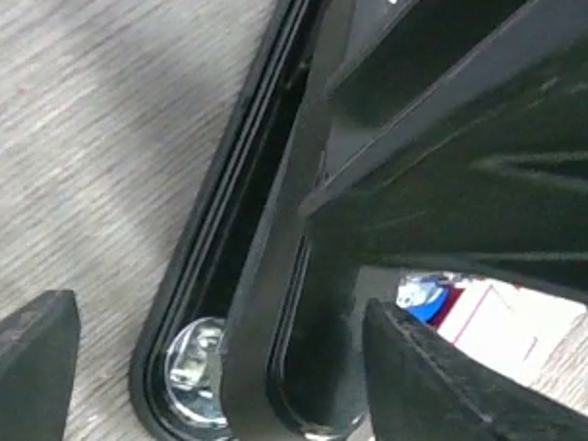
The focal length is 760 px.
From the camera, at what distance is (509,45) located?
0.10 meters

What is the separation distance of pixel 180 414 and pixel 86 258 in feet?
0.16

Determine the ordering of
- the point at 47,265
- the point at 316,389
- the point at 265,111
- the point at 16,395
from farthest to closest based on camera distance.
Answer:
1. the point at 265,111
2. the point at 47,265
3. the point at 316,389
4. the point at 16,395

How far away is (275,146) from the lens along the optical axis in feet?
0.73

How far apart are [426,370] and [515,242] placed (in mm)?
30

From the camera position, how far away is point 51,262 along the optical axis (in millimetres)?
199

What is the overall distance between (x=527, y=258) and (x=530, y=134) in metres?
0.03

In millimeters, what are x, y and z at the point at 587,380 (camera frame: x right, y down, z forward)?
(104, 57, 278)

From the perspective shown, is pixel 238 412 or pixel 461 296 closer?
pixel 238 412

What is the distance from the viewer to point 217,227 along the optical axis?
216 millimetres

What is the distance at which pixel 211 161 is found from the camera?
0.730 ft

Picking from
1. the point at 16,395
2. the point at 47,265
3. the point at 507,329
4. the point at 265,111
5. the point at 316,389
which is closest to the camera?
the point at 16,395

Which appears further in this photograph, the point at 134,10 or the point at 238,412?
the point at 134,10

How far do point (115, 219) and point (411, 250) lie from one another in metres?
0.10

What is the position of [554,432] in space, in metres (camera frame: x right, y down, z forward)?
(0.028, 0.023, 0.084)

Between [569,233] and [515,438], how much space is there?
1.86 inches

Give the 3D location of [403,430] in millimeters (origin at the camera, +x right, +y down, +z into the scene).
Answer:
(16, 32, 117)

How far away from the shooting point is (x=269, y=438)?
15.5 centimetres

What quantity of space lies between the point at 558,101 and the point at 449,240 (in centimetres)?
3.2

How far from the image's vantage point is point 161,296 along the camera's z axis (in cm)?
21.0

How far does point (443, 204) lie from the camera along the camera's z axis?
0.12 m

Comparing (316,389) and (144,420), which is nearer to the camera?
(316,389)

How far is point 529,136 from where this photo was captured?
0.11m
